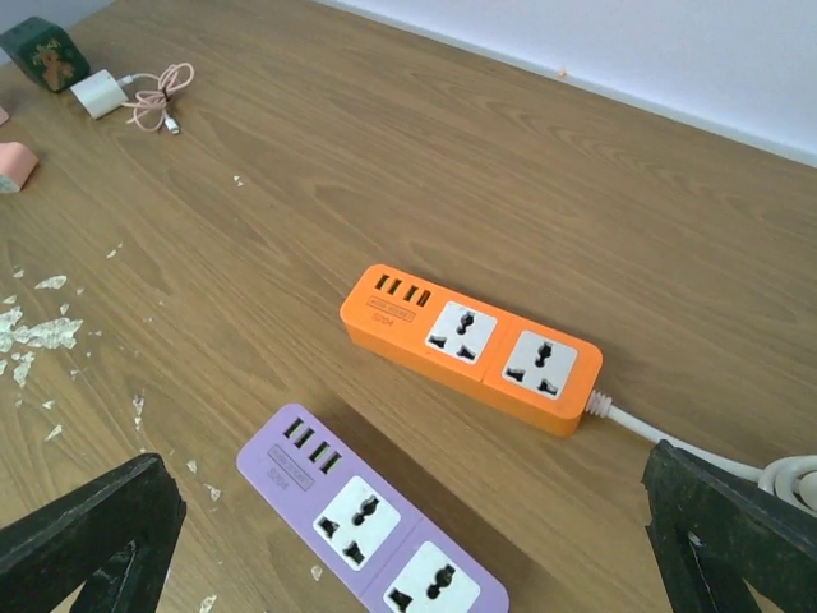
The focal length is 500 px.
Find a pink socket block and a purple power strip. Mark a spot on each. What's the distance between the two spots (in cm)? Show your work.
Pink socket block: at (18, 160), depth ≈ 48.5 cm
Purple power strip: at (398, 562), depth ≈ 23.7 cm
Offset in the image plane ≈ 46.4 cm
Depth offset = 48.5 − 23.7 = 24.8 cm
Total distance = √(offset in the image plane² + depth offset²) = √(46.4² + 24.8²) = 52.6 cm
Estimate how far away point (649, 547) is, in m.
0.252
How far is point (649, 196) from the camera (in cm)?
37.4
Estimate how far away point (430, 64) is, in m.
0.504
